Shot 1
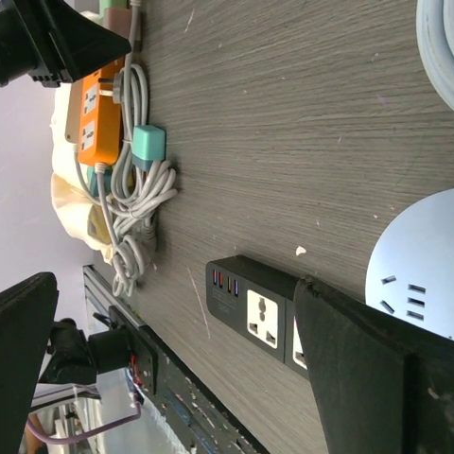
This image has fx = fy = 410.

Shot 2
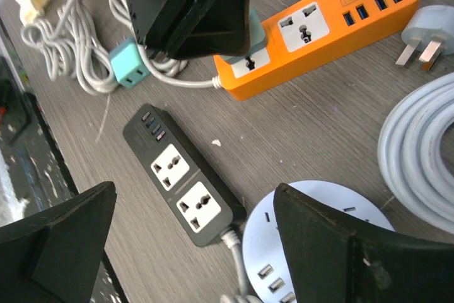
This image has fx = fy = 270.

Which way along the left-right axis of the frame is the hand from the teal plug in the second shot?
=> Right.
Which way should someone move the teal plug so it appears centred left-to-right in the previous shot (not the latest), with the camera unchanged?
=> Right.
